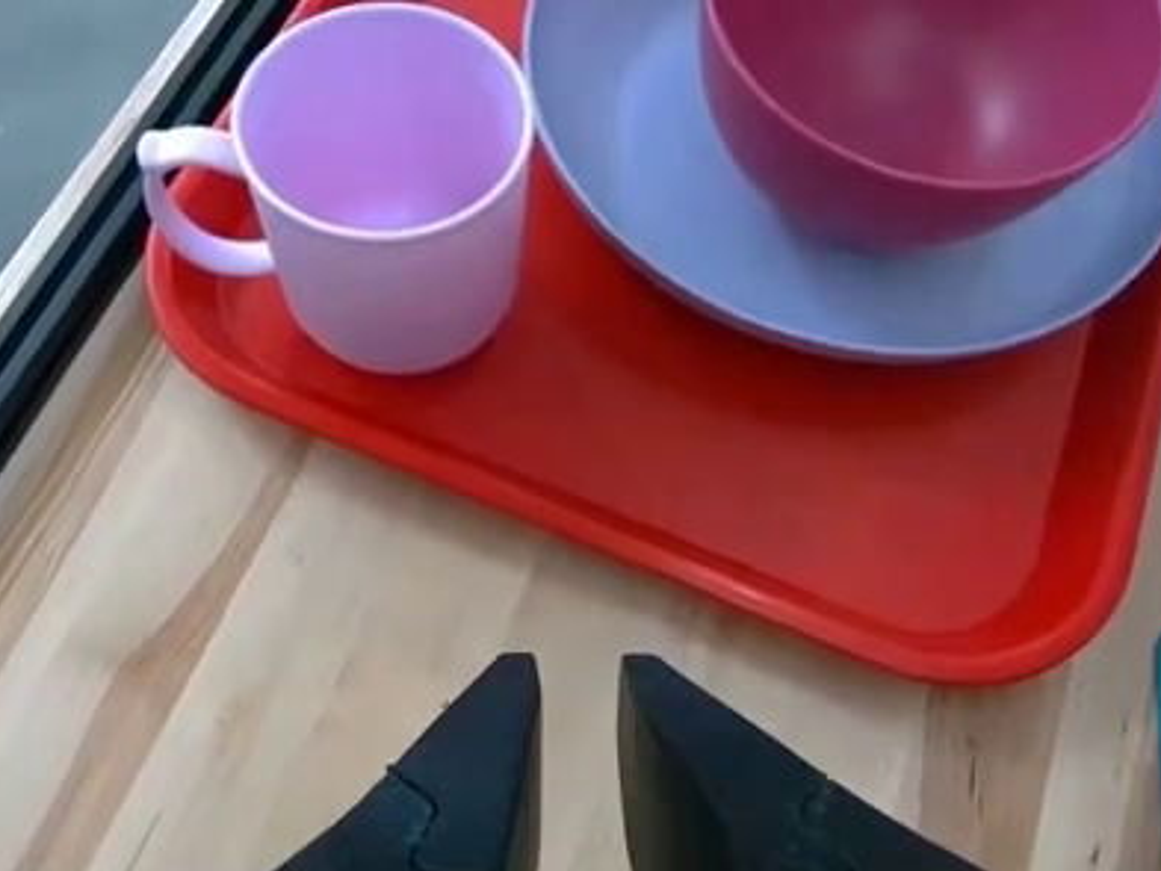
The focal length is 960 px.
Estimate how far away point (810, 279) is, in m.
0.356
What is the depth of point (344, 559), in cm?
32.3
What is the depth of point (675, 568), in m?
0.303
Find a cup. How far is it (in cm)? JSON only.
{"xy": [373, 146], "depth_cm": 31.7}
